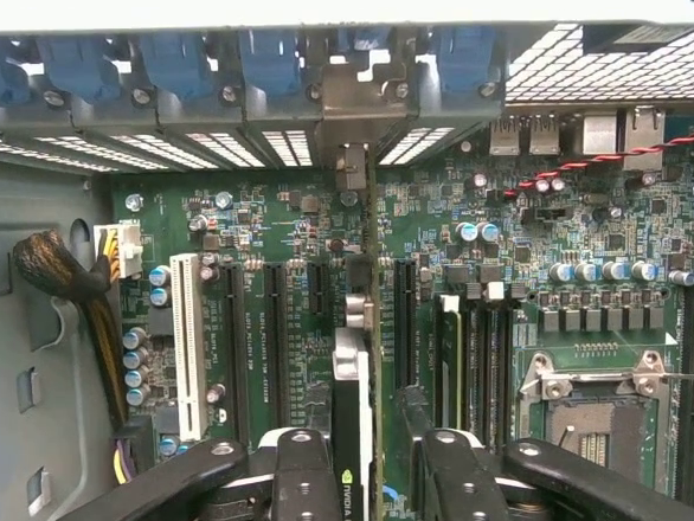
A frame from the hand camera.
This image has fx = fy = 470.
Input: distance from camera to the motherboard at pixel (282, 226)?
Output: Approximately 22.0 centimetres
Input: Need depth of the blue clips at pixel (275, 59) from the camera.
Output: Approximately 9.7 centimetres
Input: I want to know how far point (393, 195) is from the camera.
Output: Approximately 22.1 centimetres
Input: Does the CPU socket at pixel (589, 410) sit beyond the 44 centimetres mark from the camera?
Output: No
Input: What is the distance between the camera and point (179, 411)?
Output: Approximately 21.2 centimetres
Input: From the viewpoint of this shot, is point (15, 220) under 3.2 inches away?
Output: No
